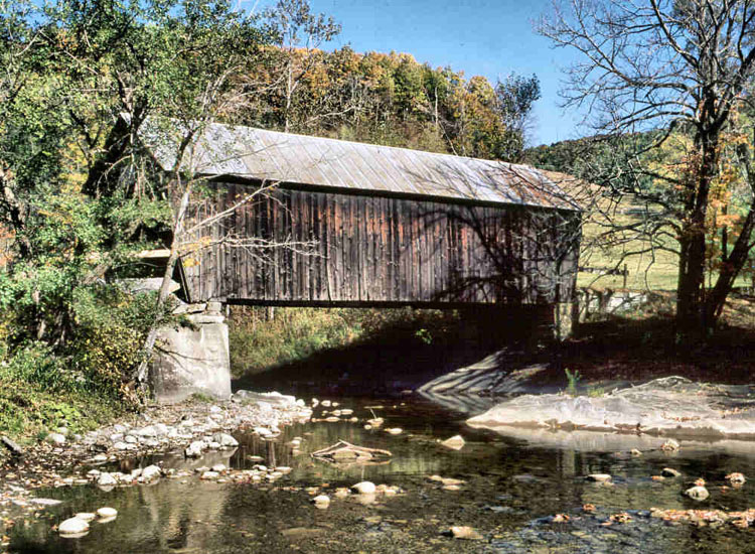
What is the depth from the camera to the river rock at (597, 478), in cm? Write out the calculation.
Edge pixels: (585, 478), (612, 478)
Actual size across the view ≈ 29.0 cm
Size in the image = 612 - 585 = 27 px
Focal length ≈ 720 px
Distance = focal length × actual size / size in the image = 720 × 29.0 / 27 = 773.3 cm
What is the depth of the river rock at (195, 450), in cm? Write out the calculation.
Edge pixels: (184, 449), (205, 449)
Actual size across the view ≈ 29.2 cm
Size in the image = 205 - 184 = 21 px
Distance = focal length × actual size / size in the image = 720 × 29.2 / 21 = 1001.1 cm
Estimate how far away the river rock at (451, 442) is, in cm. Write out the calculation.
Edge pixels: (442, 445), (462, 436)
Actual size across the view ≈ 32.8 cm
Size in the image = √((462 - 442)² + (445 - 436)²) = 22 px
Distance = focal length × actual size / size in the image = 720 × 32.8 / 22 = 1073.5 cm
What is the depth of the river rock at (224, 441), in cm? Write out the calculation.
Edge pixels: (213, 437), (239, 444)
Actual size across the view ≈ 38.5 cm
Size in the image = √((239 - 213)² + (444 - 437)²) = 27 px
Distance = focal length × actual size / size in the image = 720 × 38.5 / 27 = 1026.7 cm
